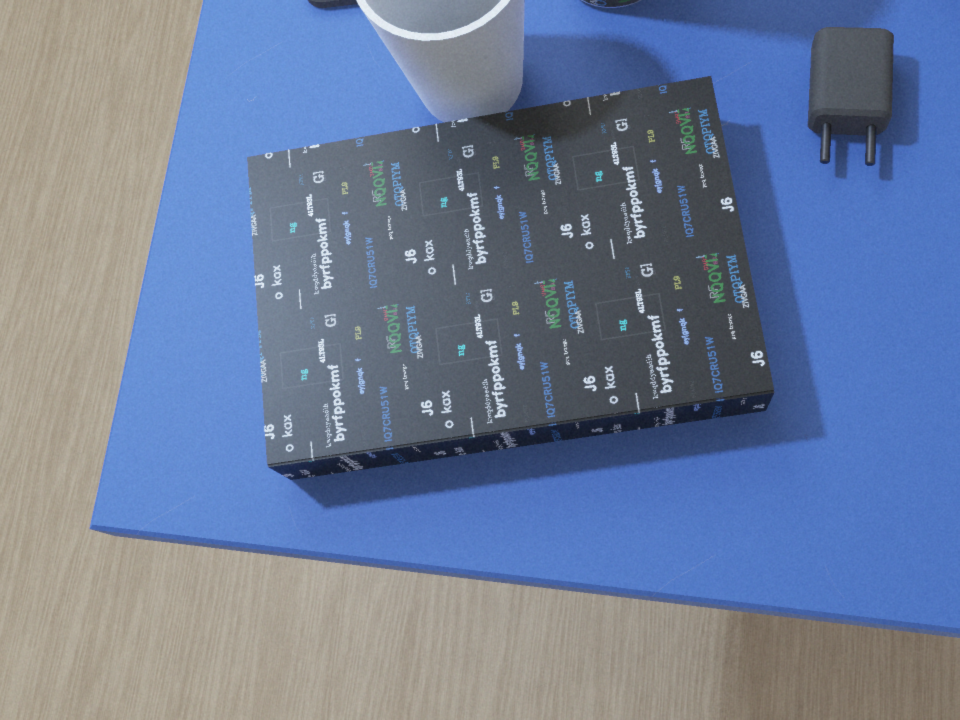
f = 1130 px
### Distance from the book seen at (503, 283) to the plug seen at (851, 85)? Measure in cm. Use a full sentence.
As the crow flies, the plug seen at (851, 85) to the book seen at (503, 283) is 17.5 cm.

### the depth at the plug seen at (851, 85)? Measure in cm. Use a full sentence.
The plug seen at (851, 85) is at a depth of 48.8 cm.

### What distance is there between point (102, 20) and point (540, 332)? Measure in cm. Use a full sentence.
Measured in 3D, the distance from point (102, 20) to point (540, 332) is 129.0 cm.

### If you stretched a string from point (875, 156) straight to point (190, 42), how long would it be? Measure in cm. Use a full sentence.
The straight-line distance between point (875, 156) and point (190, 42) is 121.8 cm.

### Work out how much farther point (190, 42) lies from the camera than the book seen at (503, 283) does. Measure in cm. Use a full sentence.
The depth of point (190, 42) exceeds that of the book seen at (503, 283) by 104.2 cm.

